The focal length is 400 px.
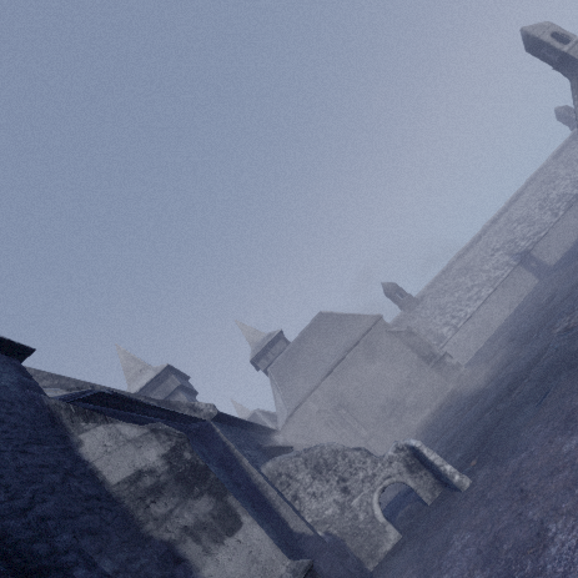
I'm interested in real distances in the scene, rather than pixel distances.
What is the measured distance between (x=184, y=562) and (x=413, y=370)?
1015 inches

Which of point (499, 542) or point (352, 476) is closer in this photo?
point (499, 542)

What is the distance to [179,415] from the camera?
1126 cm

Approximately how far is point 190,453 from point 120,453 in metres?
0.97

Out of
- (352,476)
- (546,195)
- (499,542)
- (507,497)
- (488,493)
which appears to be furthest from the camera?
(546,195)

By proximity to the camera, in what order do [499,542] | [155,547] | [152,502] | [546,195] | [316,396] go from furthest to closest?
[546,195] → [316,396] → [499,542] → [152,502] → [155,547]

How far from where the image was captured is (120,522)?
178 inches

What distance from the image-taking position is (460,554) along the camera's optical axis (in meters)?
7.24

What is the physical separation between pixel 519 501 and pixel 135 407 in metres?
8.40

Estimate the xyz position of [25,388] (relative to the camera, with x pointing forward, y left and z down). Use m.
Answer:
(5.61, 3.60, 1.41)

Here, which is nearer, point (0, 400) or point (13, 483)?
point (13, 483)

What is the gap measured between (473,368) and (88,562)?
30.8 m

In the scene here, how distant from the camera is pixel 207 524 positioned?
199 inches

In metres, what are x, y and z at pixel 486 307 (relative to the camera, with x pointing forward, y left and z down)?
(40.20, -20.56, 2.08)

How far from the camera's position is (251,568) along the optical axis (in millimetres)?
4837

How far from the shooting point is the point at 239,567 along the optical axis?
15.7 ft

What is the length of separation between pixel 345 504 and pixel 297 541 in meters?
1.83

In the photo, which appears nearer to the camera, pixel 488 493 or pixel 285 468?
pixel 488 493

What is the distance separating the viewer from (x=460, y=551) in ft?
24.2

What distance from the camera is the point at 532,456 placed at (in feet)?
26.4

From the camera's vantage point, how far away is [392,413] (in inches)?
1077

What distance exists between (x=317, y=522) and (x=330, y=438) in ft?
54.6

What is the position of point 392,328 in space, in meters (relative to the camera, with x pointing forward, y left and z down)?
(29.16, -7.82, 3.09)
